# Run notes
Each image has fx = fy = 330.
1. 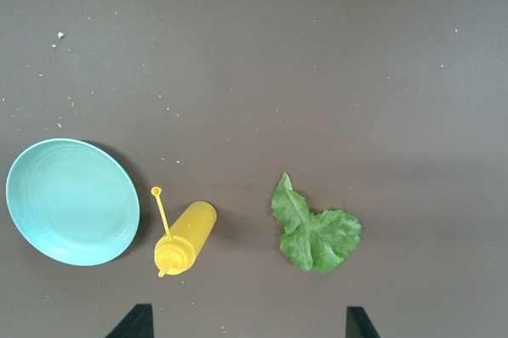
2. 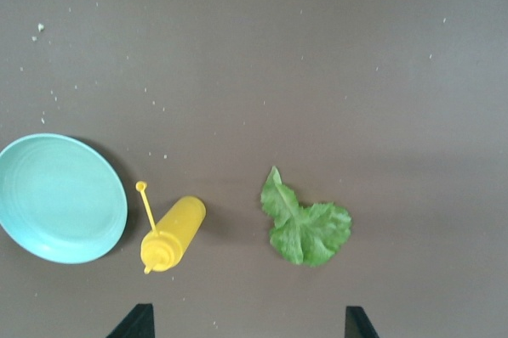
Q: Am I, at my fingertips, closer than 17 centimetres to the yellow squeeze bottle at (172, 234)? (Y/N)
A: N.
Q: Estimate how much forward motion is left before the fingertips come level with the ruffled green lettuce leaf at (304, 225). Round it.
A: 33 centimetres.
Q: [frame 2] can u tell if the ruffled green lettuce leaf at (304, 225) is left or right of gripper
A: Right.
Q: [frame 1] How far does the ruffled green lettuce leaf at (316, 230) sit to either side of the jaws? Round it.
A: Right: 8 centimetres.
